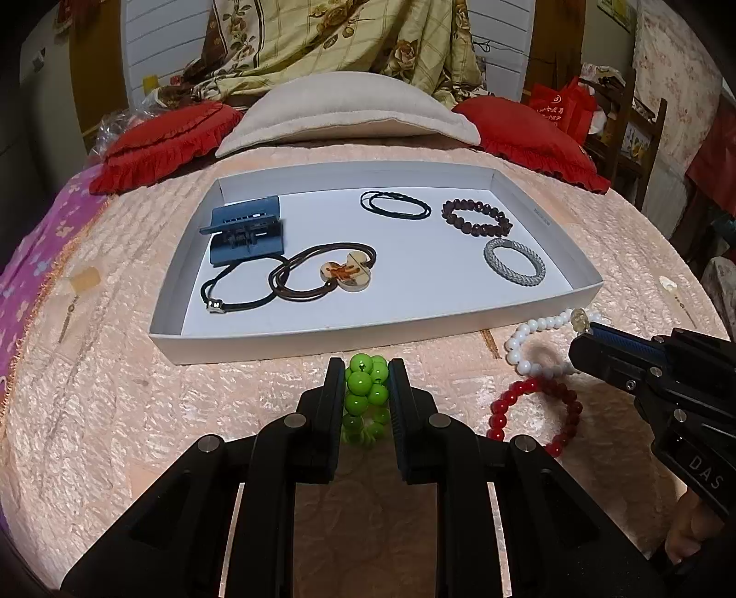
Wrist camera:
[request] I want to know how far the surface at [261, 195] is from the camera.
A) 139mm
B) 34mm
C) 69mm
D) 280mm
[reply] D) 280mm
[request] I want to know how far the surface at [167, 370] is from the camera.
A) 50mm
B) 72mm
C) 104mm
D) 149mm
[reply] D) 149mm
[request] I want to know how far the surface at [235, 454] is from the camera.
A) 115mm
B) 67mm
C) 198mm
[reply] B) 67mm
